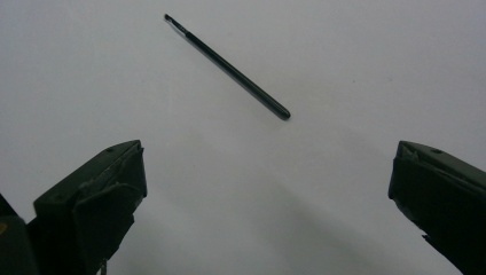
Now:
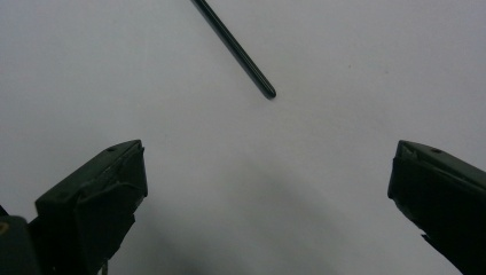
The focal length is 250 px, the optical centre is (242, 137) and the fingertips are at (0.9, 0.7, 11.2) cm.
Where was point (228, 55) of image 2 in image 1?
[242, 91]
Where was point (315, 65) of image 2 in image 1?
[322, 85]
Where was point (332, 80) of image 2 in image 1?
[341, 95]
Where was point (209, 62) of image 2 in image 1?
[225, 99]
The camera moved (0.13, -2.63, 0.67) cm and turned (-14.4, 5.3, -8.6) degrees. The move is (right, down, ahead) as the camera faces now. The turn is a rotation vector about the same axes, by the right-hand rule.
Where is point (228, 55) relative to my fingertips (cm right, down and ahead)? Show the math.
In image 1: (242, 91)
Lens distortion: small
With the camera's turn undone = (242, 91) rotated by (14.4, -5.3, 8.6) degrees = (230, 20)
Parallax in y = 20 - 55 = -35 px
Pixels from centre = 20 - 137 = -117 px
Depth = (focal length * move down - pixels from centre * move ahead) / parallax = (250 * (-2.63) - (-117) * 0.67) / (-35) = (-657.5 - (-78.39)) / (-35) = -579.11 / (-35) = 16.5 cm
Right of the camera = (x - centre x) * depth / focal length = (228 - 242) * 16.5 / 250 = -0.9 cm
Down from the camera = (y - centre y) * depth / focal length = (55 - 137) * 16.5 / 250 = -5.4 cm
From the fingertips = (right, down, depth) - fingertips = (-0.9, -5.4, 16.5) - (0.9, 0.7, 11.2) = (-1.8, -6.1, 5.3) cm
Would the fingertips close on that exact spot? no
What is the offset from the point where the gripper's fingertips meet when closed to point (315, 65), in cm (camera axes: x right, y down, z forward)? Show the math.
In image 1: (322, 85)
Lens distortion: small
With the camera's turn undone = (322, 85) rotated by (14.4, -5.3, 8.6) degrees = (315, 29)
Parallax in y = 29 - 65 = -36 px
Pixels from centre = 29 - 137 = -108 px
Depth = (focal length * move down - pixels from centre * move ahead) / parallax = (250 * (-2.63) - (-108) * 0.67) / (-36) = (-657.5 - (-72.36)) / (-36) = -585.14 / (-36) = 16.3 cm
Right of the camera = (x - centre x) * depth / focal length = (315 - 242) * 16.3 / 250 = 4.8 cm
Down from the camera = (y - centre y) * depth / focal length = (65 - 137) * 16.3 / 250 = -4.7 cm
From the fingertips = (right, down, depth) - fingertips = (4.8, -4.7, 16.3) - (0.9, 0.7, 11.2) = (3.9, -5.4, 5.1) cm
Would the fingertips close on that exact spot? no
